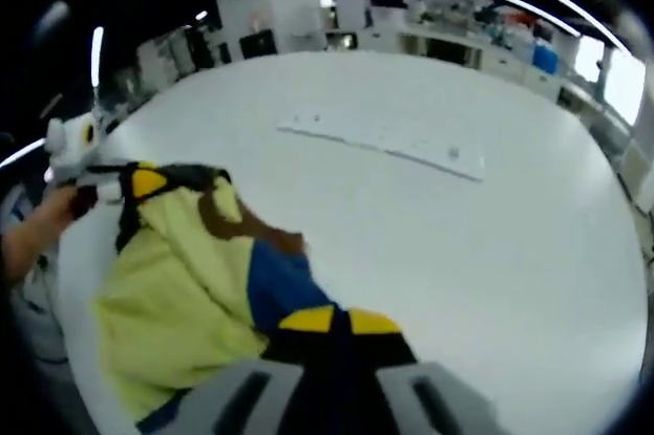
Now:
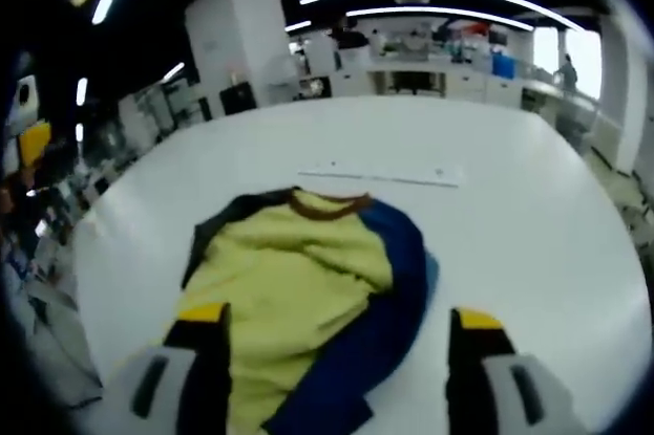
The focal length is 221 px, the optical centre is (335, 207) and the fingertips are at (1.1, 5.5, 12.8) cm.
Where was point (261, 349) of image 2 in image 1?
[136, 366]
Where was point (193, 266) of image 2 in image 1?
[128, 236]
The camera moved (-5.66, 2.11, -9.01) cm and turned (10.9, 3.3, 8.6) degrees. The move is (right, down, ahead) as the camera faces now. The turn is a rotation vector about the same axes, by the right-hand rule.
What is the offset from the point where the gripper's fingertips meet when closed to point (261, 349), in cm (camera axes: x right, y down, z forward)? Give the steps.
In image 1: (136, 366)
Lens distortion: too large to triangulate
Depth by eye: about 14.2 cm
Right of the camera: about -5.9 cm
Down from the camera: about 11.3 cm
Offset = (right, down, depth) - fingertips = (-5.9, 11.3, 14.2) - (1.1, 5.5, 12.8) = (-7.0, 5.8, 1.4) cm
Would closing now pinch that exact spot? no
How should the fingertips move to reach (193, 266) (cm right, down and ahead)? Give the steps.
In image 1: (128, 236)
Lens distortion: too large to triangulate
Depth by eye: about 26.2 cm
Right of the camera: about -20.5 cm
Down from the camera: about 8.6 cm
Offset = (right, down, depth) - fingertips = (-20.5, 8.6, 26.2) - (1.1, 5.5, 12.8) = (-21.6, 3.1, 13.4) cm
Would closing now pinch that exact spot? no
